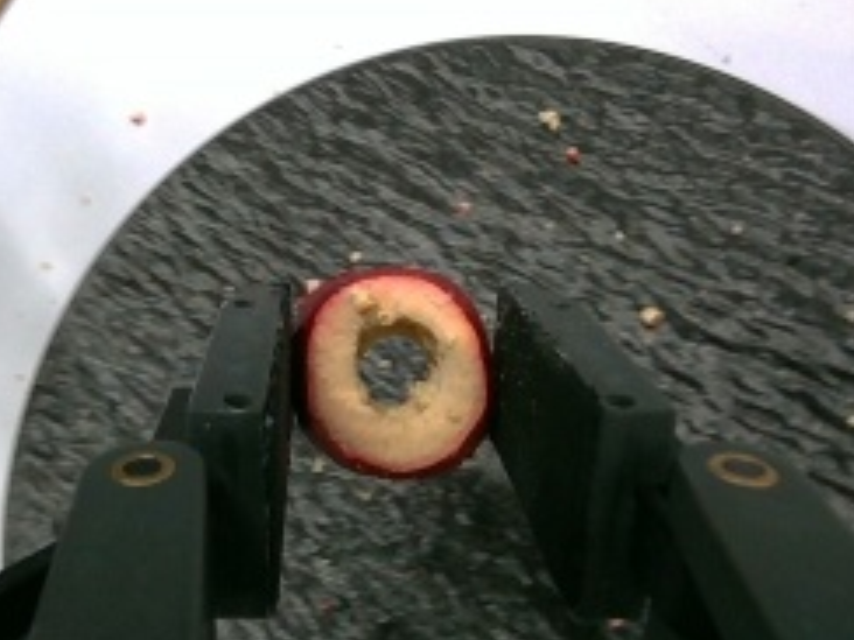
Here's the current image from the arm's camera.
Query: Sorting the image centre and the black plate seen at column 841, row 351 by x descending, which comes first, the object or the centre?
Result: the object
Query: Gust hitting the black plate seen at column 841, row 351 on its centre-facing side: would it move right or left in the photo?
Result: right
